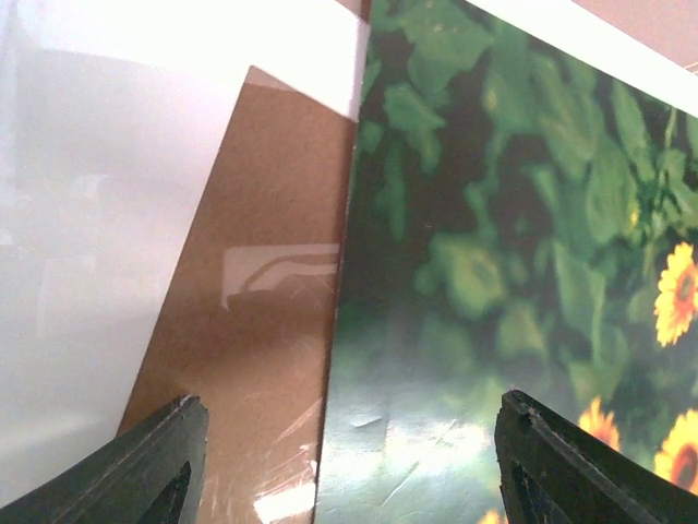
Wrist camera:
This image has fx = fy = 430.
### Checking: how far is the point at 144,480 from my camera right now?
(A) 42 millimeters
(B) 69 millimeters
(B) 69 millimeters

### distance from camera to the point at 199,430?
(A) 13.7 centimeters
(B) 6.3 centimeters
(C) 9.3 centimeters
(C) 9.3 centimeters

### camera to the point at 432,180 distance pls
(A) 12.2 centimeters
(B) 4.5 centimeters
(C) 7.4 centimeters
(A) 12.2 centimeters

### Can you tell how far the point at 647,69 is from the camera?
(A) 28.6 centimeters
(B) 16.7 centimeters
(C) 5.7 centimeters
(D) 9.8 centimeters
(B) 16.7 centimeters

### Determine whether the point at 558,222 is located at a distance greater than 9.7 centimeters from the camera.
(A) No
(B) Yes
(B) Yes

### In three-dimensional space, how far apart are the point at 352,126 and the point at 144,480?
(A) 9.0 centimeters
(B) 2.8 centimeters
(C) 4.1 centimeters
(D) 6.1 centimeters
(A) 9.0 centimeters

